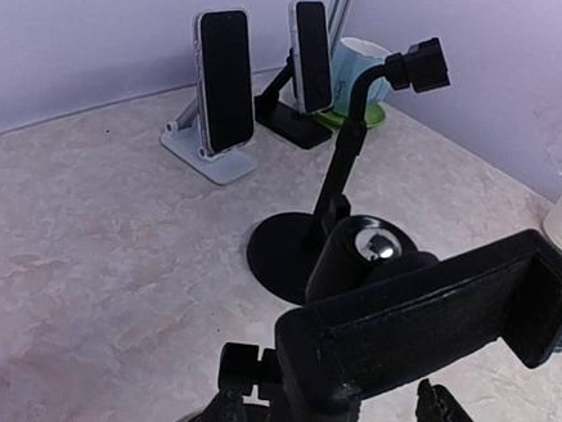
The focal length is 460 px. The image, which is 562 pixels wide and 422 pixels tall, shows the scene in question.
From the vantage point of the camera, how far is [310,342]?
0.285 feet

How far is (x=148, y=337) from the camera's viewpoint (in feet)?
1.057

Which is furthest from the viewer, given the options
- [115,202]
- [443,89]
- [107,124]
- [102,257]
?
[443,89]

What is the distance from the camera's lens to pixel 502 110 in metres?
0.736

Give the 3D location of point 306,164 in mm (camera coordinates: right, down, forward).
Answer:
(32, -59, 567)

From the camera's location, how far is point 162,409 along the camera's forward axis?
0.280 meters

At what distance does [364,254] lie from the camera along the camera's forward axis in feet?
0.389

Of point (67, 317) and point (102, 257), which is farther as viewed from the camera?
point (102, 257)

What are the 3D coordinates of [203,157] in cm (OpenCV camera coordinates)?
(-8.7, -5.9, 50.4)

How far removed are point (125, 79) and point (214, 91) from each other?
227mm

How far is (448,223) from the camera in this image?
536mm

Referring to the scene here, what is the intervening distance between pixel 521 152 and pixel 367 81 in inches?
22.24

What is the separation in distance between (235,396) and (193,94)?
1.984 feet

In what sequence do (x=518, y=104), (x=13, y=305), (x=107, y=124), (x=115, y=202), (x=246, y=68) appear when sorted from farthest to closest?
(x=518, y=104)
(x=107, y=124)
(x=246, y=68)
(x=115, y=202)
(x=13, y=305)

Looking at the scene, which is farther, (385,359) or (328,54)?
(328,54)

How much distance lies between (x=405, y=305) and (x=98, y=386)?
262mm

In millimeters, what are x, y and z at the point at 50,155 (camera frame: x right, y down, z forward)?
(-256, -58, 459)

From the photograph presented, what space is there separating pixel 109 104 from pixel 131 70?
0.196 ft

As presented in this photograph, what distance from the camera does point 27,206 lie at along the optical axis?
1.283ft

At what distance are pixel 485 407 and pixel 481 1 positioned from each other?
66.7 cm

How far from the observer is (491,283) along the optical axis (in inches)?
3.92

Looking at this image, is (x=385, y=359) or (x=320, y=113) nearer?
(x=385, y=359)

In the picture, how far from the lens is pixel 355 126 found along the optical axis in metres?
0.333
